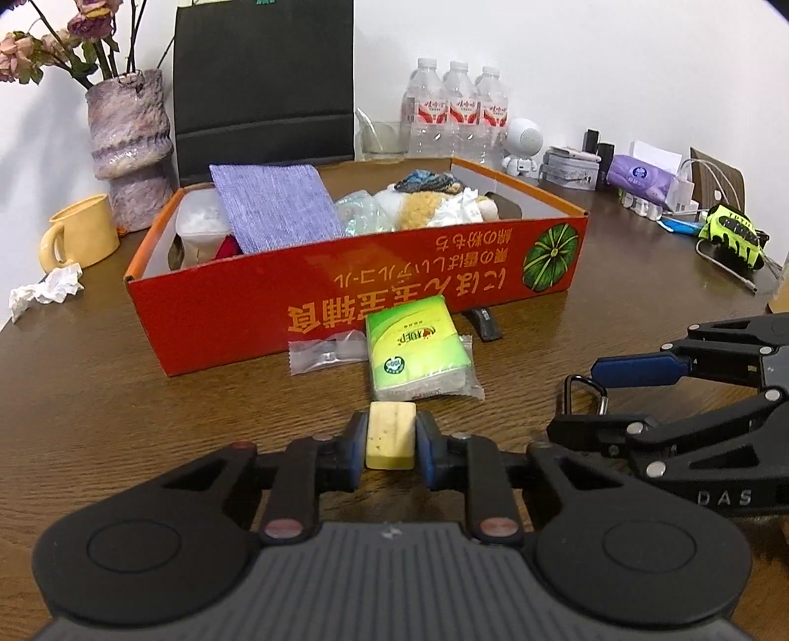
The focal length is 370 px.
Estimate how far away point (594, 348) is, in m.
0.238
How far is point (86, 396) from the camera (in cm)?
18.5
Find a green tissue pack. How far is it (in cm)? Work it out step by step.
Pixel: (417, 350)
Edges: (368, 356), (465, 346)
Size in the image = √((465 − 368)² + (356 − 346)²) = 98 px
Real size ≈ 5.2 cm
Distance from the camera = focal length × real size / size in the image = 370 × 5.2 / 98 = 19.6 cm
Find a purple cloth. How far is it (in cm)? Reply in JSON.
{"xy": [276, 207], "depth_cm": 25.7}
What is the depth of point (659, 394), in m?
0.199
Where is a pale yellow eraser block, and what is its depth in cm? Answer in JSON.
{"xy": [390, 434], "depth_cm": 15.0}
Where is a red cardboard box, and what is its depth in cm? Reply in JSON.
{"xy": [344, 295], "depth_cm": 21.9}
